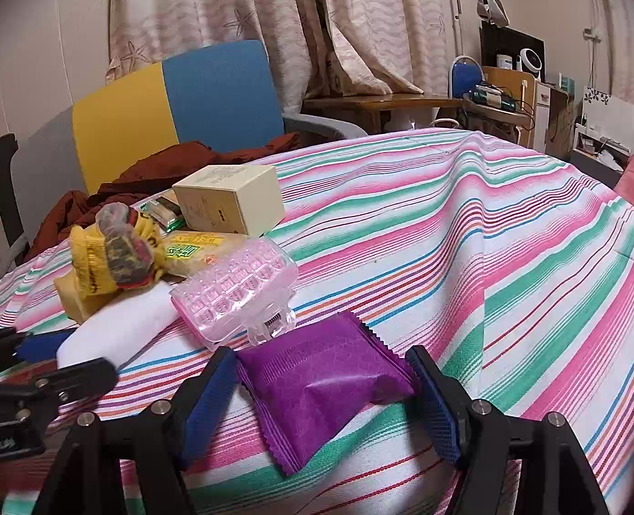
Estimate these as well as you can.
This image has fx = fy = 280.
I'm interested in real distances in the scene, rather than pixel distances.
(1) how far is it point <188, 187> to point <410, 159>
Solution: I'd say 28.0 cm.
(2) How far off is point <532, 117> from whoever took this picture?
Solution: 118.9 cm.
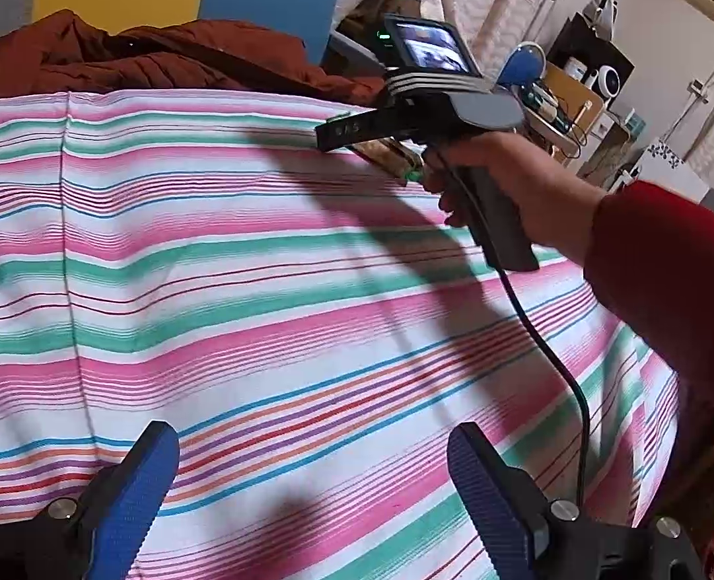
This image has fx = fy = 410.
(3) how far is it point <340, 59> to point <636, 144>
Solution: I'd say 251.3 cm.
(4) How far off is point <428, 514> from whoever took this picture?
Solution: 16.2 cm.
